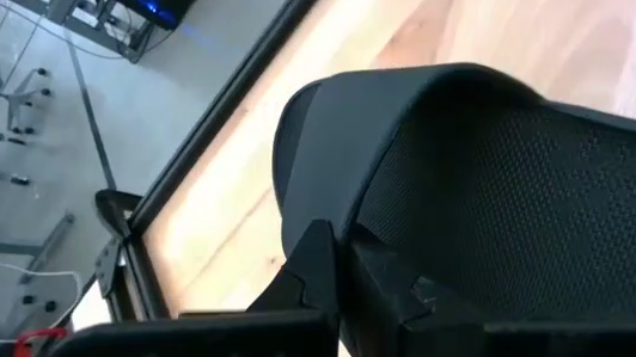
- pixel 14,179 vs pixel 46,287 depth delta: 2.3 ft
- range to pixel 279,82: 1.4 ft
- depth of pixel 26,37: 11.6 ft
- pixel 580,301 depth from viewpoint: 0.4 ft
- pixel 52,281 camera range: 7.9 ft
